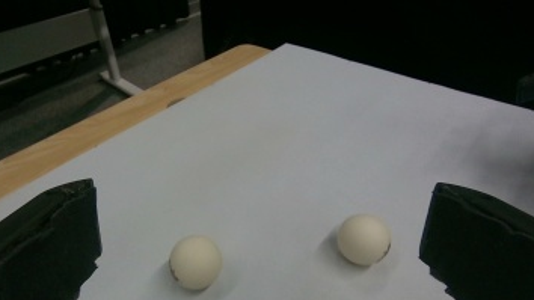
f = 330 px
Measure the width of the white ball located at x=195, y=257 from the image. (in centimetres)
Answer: 3.7 cm
